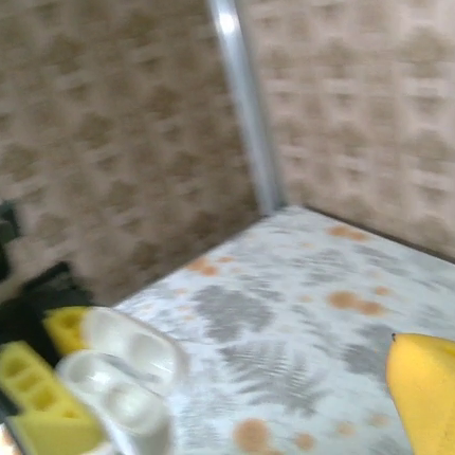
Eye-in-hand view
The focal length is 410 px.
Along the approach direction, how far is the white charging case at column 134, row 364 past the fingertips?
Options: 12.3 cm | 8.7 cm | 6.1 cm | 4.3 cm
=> 6.1 cm
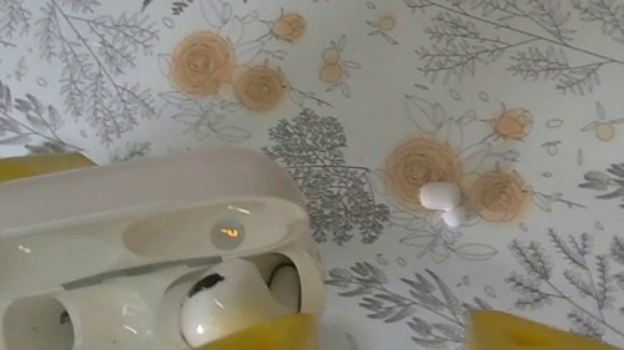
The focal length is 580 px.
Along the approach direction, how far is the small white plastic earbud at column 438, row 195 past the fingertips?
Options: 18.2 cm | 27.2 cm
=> 18.2 cm
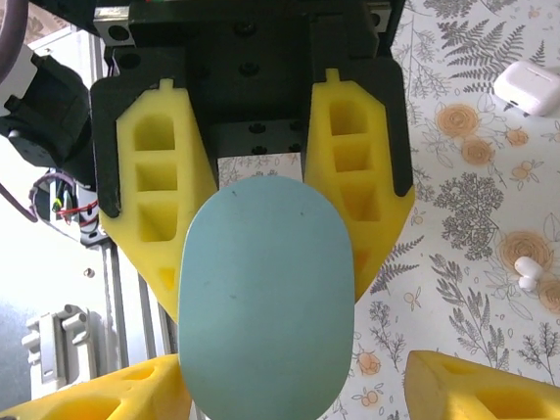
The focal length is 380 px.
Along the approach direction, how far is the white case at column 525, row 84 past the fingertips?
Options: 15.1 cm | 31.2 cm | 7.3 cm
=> 31.2 cm
